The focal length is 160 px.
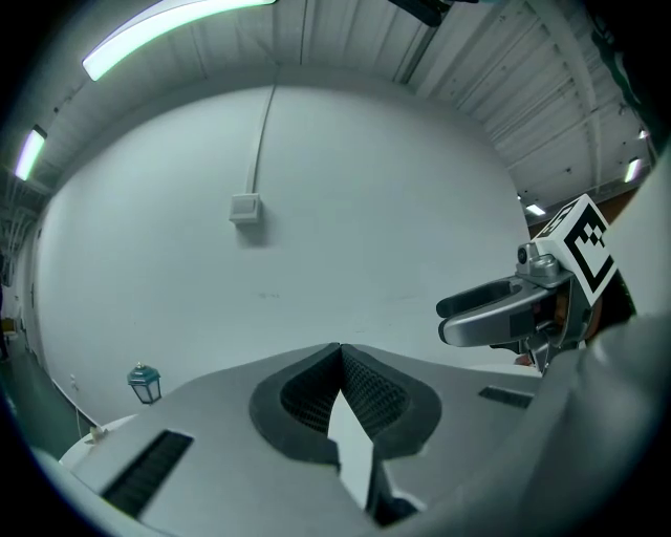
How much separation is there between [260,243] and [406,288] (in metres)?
0.508

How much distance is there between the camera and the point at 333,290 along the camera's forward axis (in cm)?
48.5

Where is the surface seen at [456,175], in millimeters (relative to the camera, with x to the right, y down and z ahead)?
(653, -500, 682)

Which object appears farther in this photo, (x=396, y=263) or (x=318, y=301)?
(x=396, y=263)

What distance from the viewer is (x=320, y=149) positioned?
1.779ft

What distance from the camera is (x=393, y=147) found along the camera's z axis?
0.616m

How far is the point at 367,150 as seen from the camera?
1.912 ft

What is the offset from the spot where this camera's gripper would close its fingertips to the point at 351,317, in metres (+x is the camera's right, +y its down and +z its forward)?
(0.036, 0.106, 0.375)

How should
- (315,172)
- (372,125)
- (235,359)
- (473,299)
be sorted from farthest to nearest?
(372,125) > (315,172) > (235,359) > (473,299)

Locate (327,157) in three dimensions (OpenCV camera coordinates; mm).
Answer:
(-39, -419, 542)

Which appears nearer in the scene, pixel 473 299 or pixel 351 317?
pixel 473 299

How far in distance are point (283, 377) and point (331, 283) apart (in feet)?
1.401

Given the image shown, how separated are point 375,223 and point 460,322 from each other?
480mm

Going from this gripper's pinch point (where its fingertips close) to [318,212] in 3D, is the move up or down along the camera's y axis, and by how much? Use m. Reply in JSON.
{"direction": "up", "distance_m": 0.233}

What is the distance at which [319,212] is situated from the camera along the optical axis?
0.508 m

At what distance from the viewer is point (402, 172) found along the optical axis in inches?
23.61

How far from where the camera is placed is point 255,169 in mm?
482

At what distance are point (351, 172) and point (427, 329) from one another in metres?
0.661

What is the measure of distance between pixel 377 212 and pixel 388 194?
0.325 feet

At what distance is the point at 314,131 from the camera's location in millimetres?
550

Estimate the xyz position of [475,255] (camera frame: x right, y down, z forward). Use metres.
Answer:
(0.670, -0.054, 0.630)

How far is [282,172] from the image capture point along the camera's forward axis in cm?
50.3

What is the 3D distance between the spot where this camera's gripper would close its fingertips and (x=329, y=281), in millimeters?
378

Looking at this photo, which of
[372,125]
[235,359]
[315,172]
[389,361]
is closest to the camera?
[389,361]

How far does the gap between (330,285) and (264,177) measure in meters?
0.440

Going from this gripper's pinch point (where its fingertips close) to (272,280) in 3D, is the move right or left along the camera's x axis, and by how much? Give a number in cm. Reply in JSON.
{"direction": "left", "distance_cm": 20.4}

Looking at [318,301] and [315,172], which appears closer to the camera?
[318,301]
